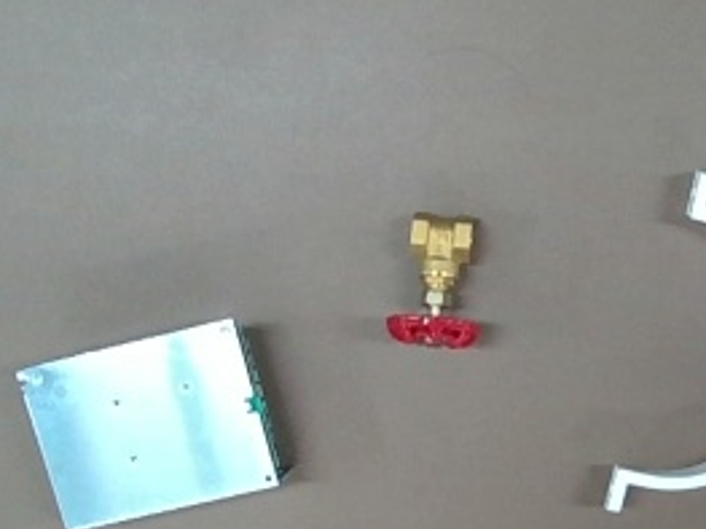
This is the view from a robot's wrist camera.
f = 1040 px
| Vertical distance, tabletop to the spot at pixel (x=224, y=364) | 1.5 in |
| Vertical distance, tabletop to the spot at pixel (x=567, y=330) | 0.0 in |
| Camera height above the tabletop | 23.8 in |
